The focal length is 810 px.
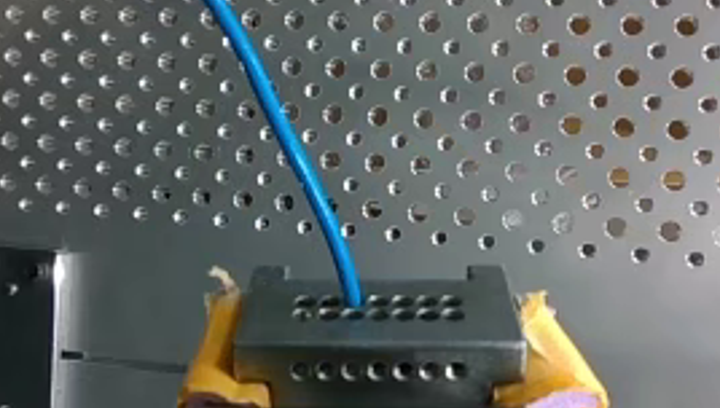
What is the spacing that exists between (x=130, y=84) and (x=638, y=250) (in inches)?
9.24

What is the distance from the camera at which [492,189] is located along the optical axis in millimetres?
338

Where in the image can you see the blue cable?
[264, 95]

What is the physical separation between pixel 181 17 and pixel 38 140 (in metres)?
0.092

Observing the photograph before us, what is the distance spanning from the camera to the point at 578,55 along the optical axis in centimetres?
32.5

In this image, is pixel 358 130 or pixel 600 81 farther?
pixel 358 130

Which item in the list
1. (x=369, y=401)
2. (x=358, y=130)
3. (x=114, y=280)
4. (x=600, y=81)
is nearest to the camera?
(x=369, y=401)

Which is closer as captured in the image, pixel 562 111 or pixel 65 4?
pixel 562 111

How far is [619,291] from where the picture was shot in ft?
1.061

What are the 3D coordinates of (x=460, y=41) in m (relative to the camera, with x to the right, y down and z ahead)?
(0.042, -0.068, 0.336)

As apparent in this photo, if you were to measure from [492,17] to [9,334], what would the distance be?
0.267 meters

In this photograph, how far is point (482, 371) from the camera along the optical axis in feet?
0.371

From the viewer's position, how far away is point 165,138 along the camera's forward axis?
0.370 m

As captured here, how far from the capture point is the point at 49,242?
38.6 centimetres

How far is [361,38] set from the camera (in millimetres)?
347

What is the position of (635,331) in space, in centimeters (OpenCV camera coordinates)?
(11.0, 5.1, 32.2)

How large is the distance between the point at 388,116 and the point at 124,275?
144 mm

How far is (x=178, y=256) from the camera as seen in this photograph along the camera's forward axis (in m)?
0.370
